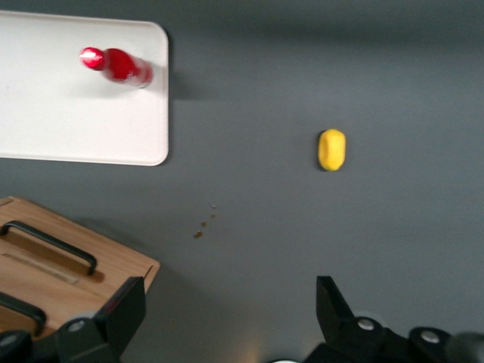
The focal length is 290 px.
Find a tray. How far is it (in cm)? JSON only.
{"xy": [69, 113], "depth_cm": 56.6}
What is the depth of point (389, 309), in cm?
69.4
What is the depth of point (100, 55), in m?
0.384
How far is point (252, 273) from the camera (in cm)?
66.0
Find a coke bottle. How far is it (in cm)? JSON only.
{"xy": [117, 66], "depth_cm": 42.4}
